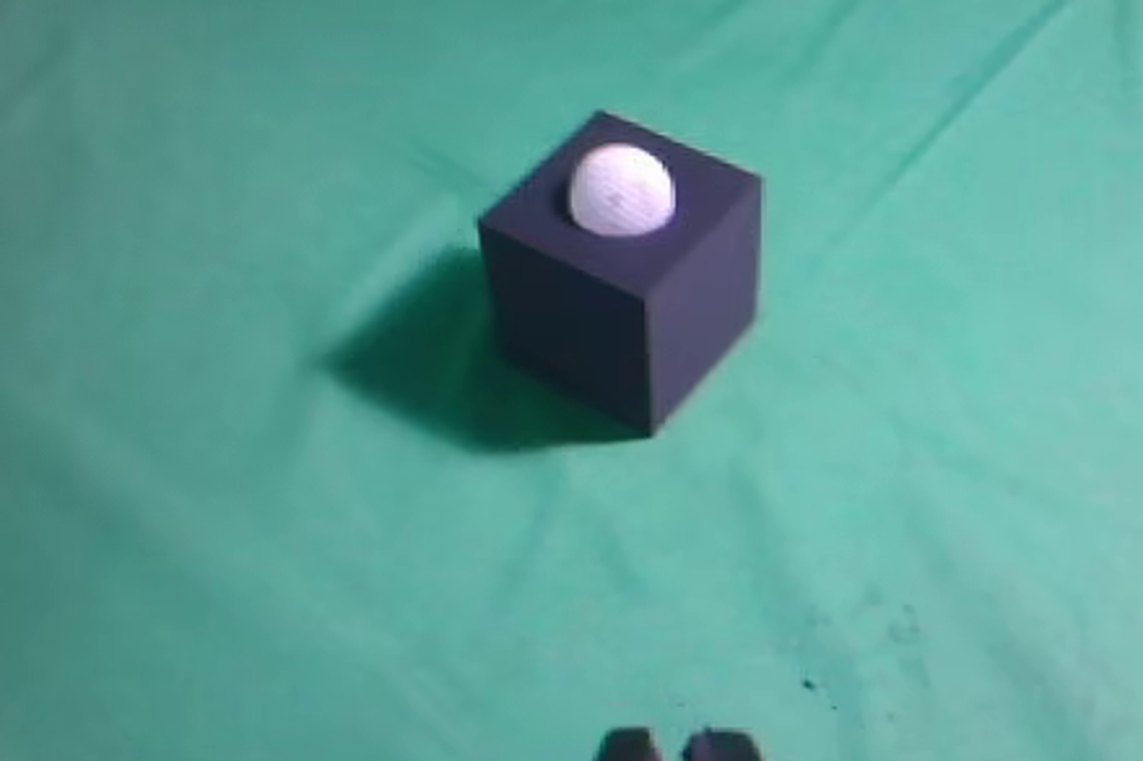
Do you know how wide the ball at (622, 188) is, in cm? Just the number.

4.0

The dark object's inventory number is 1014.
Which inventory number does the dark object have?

Number 1014.

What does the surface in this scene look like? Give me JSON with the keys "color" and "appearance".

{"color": "green", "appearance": "slightly wrinkled, like cloth"}

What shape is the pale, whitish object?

It is round, like a ball.

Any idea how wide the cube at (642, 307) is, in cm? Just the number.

11.8

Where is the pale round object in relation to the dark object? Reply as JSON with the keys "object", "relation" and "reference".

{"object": "pale round object", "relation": "on top of", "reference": "dark object"}

